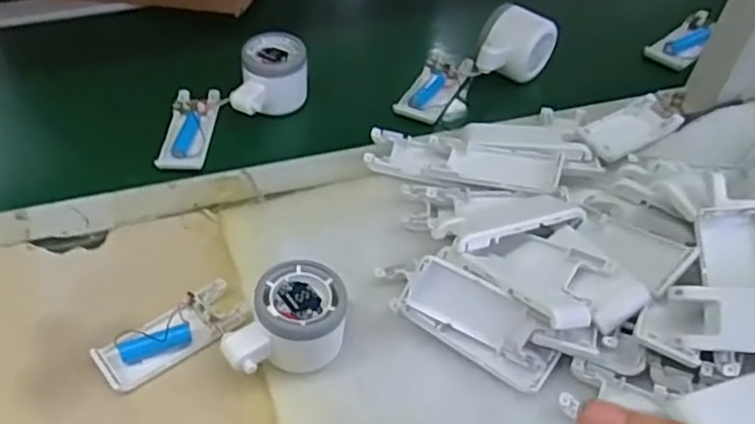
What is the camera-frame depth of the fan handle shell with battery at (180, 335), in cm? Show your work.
Edge pixels: (108, 384), (244, 302)
Physical span across the line of sight ≈ 11.0 cm
Span in pixels = √((244 − 108)² + (384 − 302)²) = 159 px
Focal length ≈ 650 px
Distance = focal length × physical span / span in pixels = 650 × 11.0 / 159 = 45.0 cm
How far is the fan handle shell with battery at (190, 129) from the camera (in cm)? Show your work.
Edge pixels: (210, 89), (180, 170)
Physical span across the line of sight ≈ 7.8 cm
Span in pixels = √((210 − 180)² + (170 − 89)²) = 86 px
Distance = focal length × physical span / span in pixels = 650 × 7.8 / 86 = 59.0 cm
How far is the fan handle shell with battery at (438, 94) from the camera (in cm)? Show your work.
Edge pixels: (466, 57), (419, 121)
Physical span across the line of sight ≈ 7.6 cm
Span in pixels = √((466 − 419)² + (121 − 57)²) = 79 px
Distance = focal length × physical span / span in pixels = 650 × 7.6 / 79 = 62.5 cm
